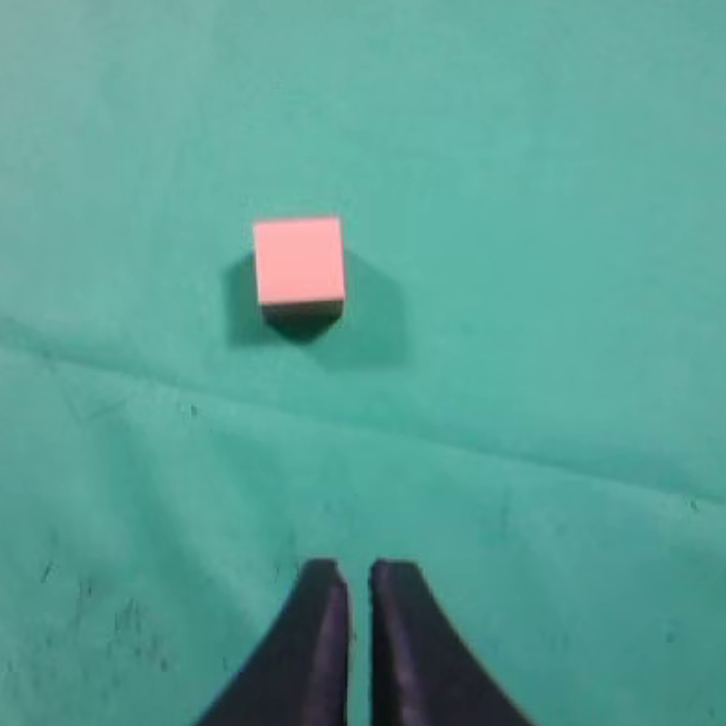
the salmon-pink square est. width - 3.0 centimetres
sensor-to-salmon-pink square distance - 32.3 centimetres
